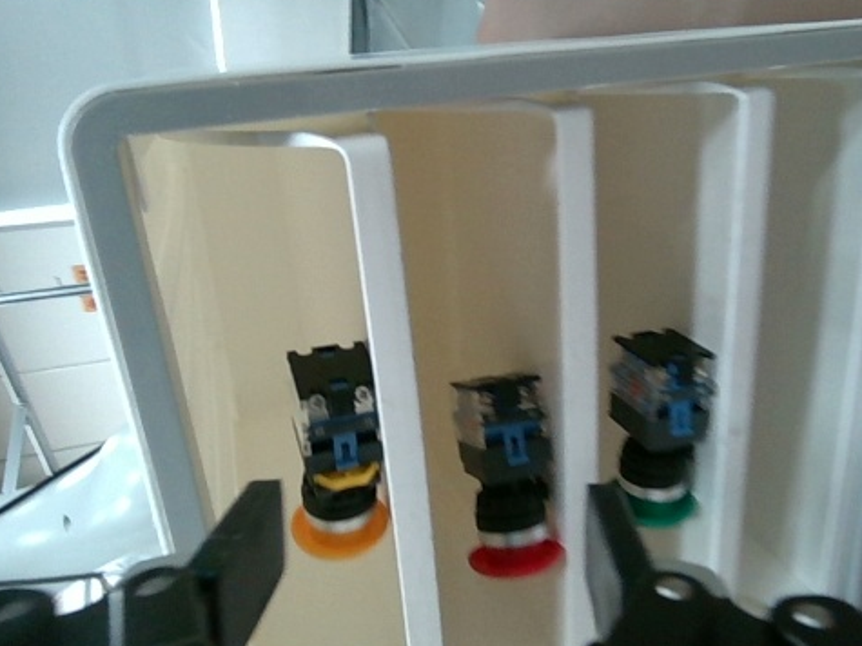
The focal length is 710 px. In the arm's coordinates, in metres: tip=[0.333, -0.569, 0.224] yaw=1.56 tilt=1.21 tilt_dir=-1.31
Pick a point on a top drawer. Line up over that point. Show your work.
Top drawer: at (389, 371)
Where the gripper would land: right of the image
Offset right in the image ~ -0.051 m
Offset up in the image ~ 0.017 m
Image right, in the arm's axes = (cos(yaw), sin(yaw)) = (cos(1.56), sin(1.56)) = (0.011, 1.000)
Image up, in the arm's axes = (-sin(yaw), cos(yaw)) = (-1.000, 0.011)
Move = offset right * image right + offset up * image up = -0.051 * (0.011, 1.000) + 0.017 * (-1.000, 0.011) = (-0.018, -0.051) m
Target = tip + move = (0.333, -0.569) + (-0.018, -0.051) = (0.315, -0.620) m
Length of the move = sqrt((-0.018)**2 + (-0.051)**2) = 0.054 m
Lined up before moving (within 0.02 m)? 0.054 >= 0.02, so no
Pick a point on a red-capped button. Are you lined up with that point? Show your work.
Red-capped button: at (512, 514)
Where the gripper would land: right of the image
Offset right in the image ~ -0.080 m
Offset up in the image ~ -0.071 m
Image right, in the arm's axes = (cos(yaw), sin(yaw)) = (cos(1.56), sin(1.56)) = (0.011, 1.000)
Image up, in the arm's axes = (-sin(yaw), cos(yaw)) = (-1.000, 0.011)
Move = offset right * image right + offset up * image up = -0.080 * (0.011, 1.000) + (-0.071) * (-1.000, 0.011) = (0.070, -0.081) m
Target = tip + move = (0.333, -0.569) + (0.070, -0.081) = (0.403, -0.650) m
Length of the move = sqrt(0.070**2 + (-0.081)**2) = 0.107 m
Lined up (within 0.02 m)? 0.107 >= 0.02, so no
